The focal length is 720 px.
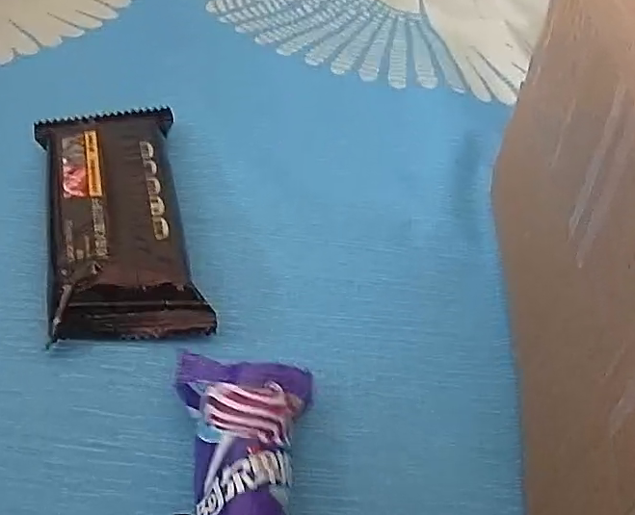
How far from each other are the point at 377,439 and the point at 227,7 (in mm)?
297

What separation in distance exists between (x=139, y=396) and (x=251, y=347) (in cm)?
3.9

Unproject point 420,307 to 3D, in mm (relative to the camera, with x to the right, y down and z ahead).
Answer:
(35, 16, 241)

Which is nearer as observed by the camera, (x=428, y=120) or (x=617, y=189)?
(x=617, y=189)

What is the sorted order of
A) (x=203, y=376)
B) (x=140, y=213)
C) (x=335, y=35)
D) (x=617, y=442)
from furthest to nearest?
(x=335, y=35)
(x=140, y=213)
(x=203, y=376)
(x=617, y=442)

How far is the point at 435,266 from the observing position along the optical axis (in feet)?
0.84

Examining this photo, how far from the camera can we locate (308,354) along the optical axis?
8.66 inches

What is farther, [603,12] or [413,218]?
[413,218]

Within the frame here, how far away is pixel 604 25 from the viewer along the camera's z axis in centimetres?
17.6

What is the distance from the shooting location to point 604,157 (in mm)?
171

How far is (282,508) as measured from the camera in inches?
5.27

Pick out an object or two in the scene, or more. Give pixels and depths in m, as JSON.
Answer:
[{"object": "purple snack packet", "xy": [250, 493], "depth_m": 0.133}, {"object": "black chocolate bar", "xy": [119, 243], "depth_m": 0.225}]

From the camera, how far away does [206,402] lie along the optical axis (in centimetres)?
16.0

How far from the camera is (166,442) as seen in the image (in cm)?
19.0

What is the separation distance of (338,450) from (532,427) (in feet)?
0.18

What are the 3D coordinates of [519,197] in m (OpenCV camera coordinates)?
(0.072, -0.023, 0.249)

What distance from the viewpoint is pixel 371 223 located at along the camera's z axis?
27.0 cm

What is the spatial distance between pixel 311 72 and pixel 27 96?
140 mm
